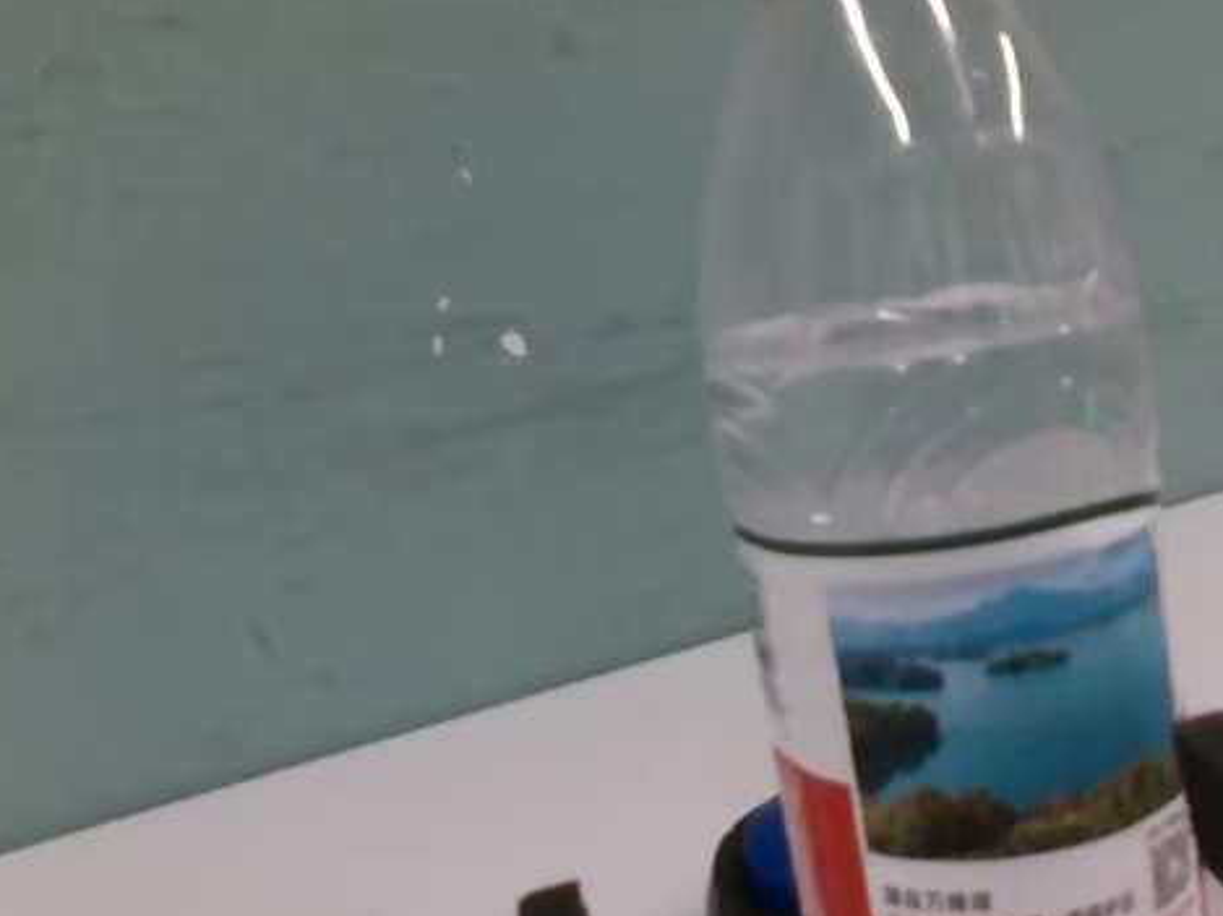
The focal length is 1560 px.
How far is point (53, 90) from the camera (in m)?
0.465
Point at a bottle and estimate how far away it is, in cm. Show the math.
Pixel: (947, 507)
Edge pixels: (724, 478), (1155, 443)
Span in pixels = sqrt((1155 - 724)^2 + (478 - 443)^2) = 432 px
Physical span: about 5.9 cm
Distance from the camera = focal length * physical span / span in pixels = 1560 * 5.9 / 432 = 21.3 cm
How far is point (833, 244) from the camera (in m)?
0.213
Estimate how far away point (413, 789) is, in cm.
49.5
